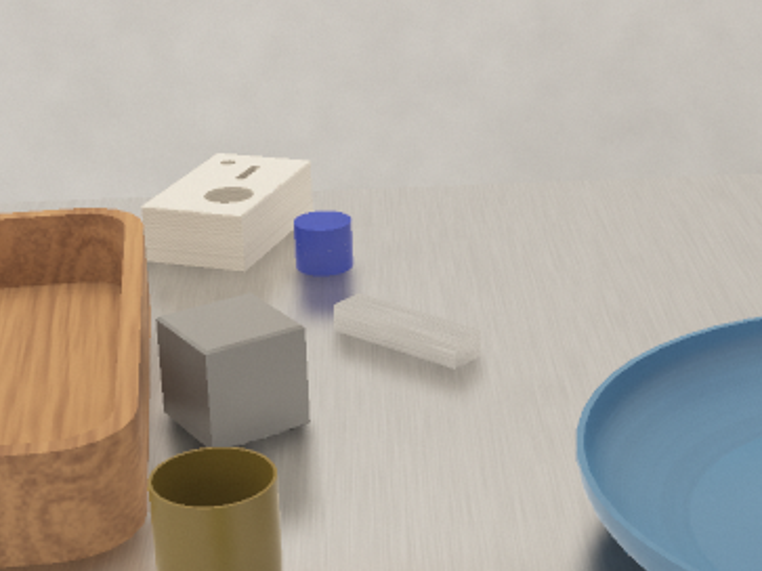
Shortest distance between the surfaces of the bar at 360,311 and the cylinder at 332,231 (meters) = 0.05
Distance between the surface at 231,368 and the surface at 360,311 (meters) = 0.11
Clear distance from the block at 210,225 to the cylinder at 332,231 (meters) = 0.02
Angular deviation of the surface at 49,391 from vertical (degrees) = 90
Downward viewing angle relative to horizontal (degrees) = 22
